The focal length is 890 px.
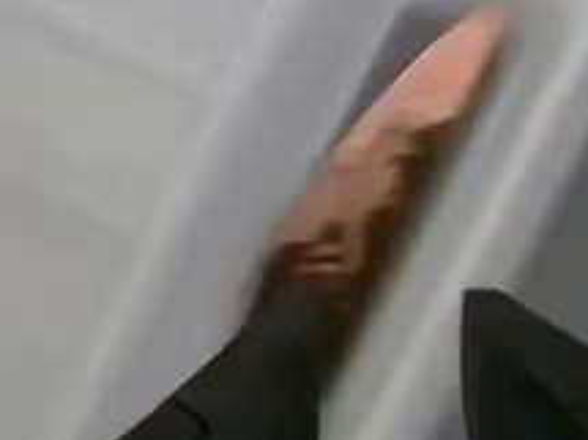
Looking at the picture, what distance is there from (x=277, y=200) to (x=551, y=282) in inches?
2.93

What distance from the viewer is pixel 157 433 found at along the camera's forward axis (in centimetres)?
6.9

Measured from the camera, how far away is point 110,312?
24.9 centimetres

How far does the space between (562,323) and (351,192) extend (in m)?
0.063

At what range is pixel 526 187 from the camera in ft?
0.733

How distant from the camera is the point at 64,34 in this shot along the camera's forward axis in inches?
9.90

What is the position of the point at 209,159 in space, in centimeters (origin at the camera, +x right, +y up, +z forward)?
(-2.3, 1.7, 24.3)

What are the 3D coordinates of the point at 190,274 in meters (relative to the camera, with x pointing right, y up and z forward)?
(-0.028, -0.015, 0.244)

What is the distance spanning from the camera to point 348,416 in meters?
0.235

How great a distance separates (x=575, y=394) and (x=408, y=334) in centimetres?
15.6

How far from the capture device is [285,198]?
0.239 m

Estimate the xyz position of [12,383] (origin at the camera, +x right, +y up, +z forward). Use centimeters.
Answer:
(-8.0, -4.6, 25.5)

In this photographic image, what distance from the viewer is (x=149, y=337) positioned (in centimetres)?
24.7

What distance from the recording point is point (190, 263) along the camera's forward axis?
0.244m

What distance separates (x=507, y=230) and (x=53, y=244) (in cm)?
12.6

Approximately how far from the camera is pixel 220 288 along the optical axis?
243 millimetres

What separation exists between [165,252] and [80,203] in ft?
0.094
